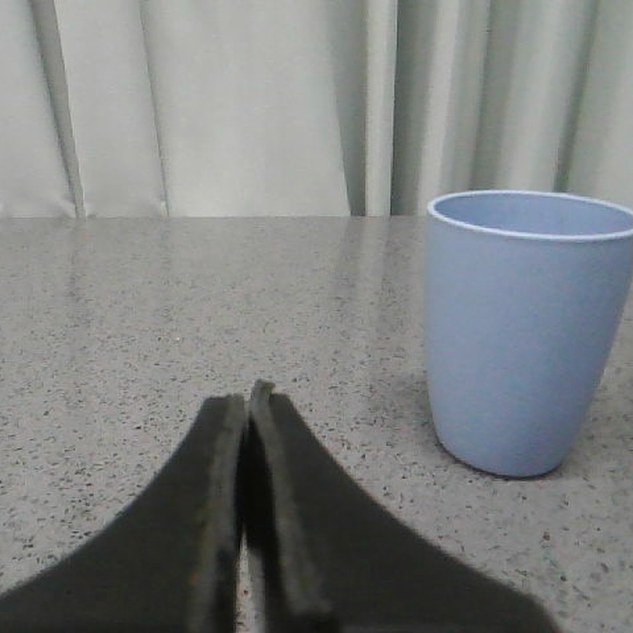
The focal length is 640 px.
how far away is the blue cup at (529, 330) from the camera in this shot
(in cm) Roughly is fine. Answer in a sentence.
The blue cup at (529, 330) appears at a camera distance of 23 cm.

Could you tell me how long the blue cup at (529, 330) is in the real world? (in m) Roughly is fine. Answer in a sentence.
Based on the photo, the length of the blue cup at (529, 330) is estimated at 0.12 m.

